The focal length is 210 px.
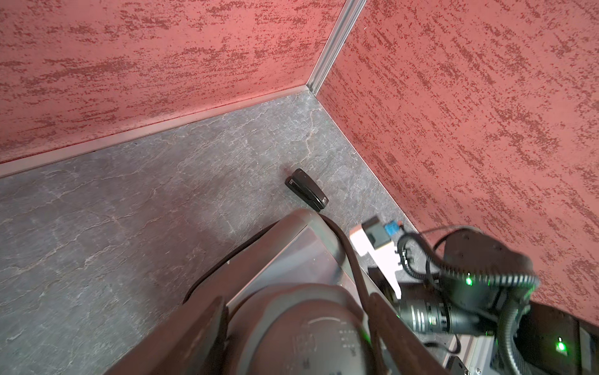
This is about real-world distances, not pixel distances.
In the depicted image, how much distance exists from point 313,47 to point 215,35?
29.9cm

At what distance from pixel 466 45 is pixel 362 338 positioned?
55.3 centimetres

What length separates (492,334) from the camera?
237 millimetres

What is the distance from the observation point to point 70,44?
264mm

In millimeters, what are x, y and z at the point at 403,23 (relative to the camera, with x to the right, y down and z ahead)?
(242, -347, 479)

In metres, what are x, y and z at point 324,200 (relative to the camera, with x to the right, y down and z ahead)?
(0.062, 0.030, 0.474)

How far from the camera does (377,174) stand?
26.96 inches

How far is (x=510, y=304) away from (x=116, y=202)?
53.5 centimetres

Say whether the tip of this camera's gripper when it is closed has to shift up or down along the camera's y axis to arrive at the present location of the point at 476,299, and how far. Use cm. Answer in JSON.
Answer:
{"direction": "down", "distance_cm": 6.0}

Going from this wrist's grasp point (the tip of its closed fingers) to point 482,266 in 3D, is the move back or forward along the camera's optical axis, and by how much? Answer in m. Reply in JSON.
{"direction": "forward", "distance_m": 0.114}

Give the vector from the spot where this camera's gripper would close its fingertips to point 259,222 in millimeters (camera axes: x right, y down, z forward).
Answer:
(-77, 18, 334)

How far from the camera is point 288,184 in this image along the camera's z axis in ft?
1.598

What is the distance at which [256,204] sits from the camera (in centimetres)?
44.3

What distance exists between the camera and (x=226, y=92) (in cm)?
50.5

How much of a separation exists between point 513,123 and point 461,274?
383 mm

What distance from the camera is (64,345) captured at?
26.5 cm

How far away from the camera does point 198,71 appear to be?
16.16 inches

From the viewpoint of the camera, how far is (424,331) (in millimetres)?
255

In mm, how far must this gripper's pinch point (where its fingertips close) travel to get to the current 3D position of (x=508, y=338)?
252

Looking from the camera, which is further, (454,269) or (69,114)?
(69,114)

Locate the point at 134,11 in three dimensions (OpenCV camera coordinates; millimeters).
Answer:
(-215, -216, 277)

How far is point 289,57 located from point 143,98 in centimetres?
35.0

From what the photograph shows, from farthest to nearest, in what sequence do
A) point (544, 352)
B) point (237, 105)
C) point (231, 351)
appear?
point (237, 105)
point (544, 352)
point (231, 351)

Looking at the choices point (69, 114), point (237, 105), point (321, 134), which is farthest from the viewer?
point (321, 134)

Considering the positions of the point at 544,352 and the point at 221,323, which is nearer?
the point at 221,323

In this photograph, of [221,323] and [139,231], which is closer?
[221,323]

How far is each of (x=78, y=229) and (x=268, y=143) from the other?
1.198 ft
